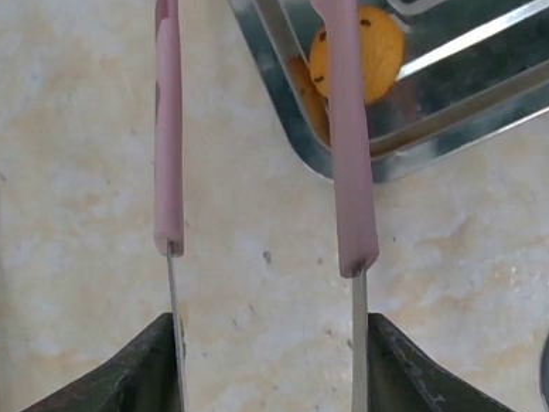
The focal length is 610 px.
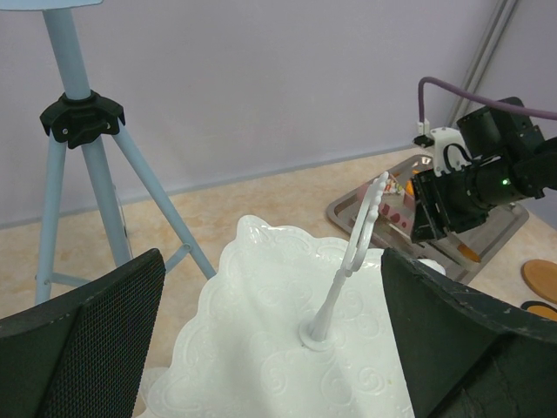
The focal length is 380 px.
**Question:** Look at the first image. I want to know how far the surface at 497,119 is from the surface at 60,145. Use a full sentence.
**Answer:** The actual distance between the surface at 497,119 and the surface at 60,145 is close to 21.8 centimeters.

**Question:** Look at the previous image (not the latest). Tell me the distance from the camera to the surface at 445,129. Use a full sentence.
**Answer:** The estimated depth of the surface at 445,129 from the camera is 25.9 centimeters.

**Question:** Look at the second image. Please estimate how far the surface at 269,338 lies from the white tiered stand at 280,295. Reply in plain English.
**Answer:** Straight-line distance, the surface at 269,338 to the white tiered stand at 280,295: 3.1 centimeters.

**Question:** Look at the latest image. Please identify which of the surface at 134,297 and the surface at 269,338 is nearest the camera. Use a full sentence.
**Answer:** Of the surface at 134,297 and the surface at 269,338, the camera is closer to the surface at 134,297.

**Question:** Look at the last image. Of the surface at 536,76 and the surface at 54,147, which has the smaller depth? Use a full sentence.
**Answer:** The surface at 536,76 and the surface at 54,147 differ in depth, and the closer of them is the surface at 54,147.

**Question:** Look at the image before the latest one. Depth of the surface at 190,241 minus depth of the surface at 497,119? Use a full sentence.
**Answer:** Relative to the surface at 497,119, the surface at 190,241 is further back by 5.3 centimeters.

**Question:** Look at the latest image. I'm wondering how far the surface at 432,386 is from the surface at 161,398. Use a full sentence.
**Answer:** The surface at 161,398 and the surface at 432,386 sit about 13.7 centimeters from each other.

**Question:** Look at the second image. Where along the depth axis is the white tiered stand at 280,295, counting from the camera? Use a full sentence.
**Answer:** The range from the camera to the white tiered stand at 280,295 is 24.2 centimeters.

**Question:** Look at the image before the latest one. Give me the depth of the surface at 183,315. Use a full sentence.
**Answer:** The camera sees the surface at 183,315 at a depth of 30.6 centimeters.

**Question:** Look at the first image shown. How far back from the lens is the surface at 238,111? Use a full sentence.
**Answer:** The scene depth at the surface at 238,111 is 29.7 centimeters.

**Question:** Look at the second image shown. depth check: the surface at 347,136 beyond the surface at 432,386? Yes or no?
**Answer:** Yes.

